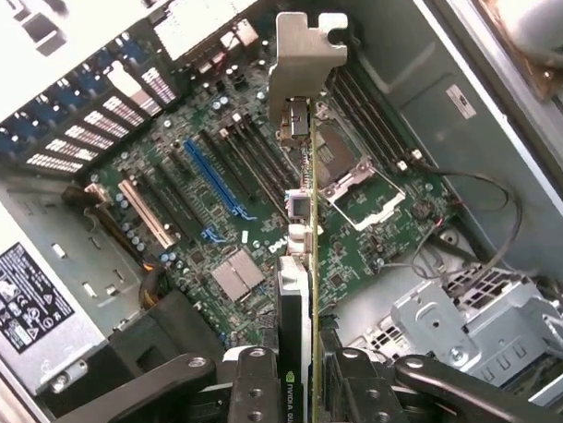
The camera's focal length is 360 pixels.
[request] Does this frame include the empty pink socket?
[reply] no
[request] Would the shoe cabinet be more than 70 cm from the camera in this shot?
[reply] not in this picture
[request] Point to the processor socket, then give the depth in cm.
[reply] (349,165), 40.6 cm
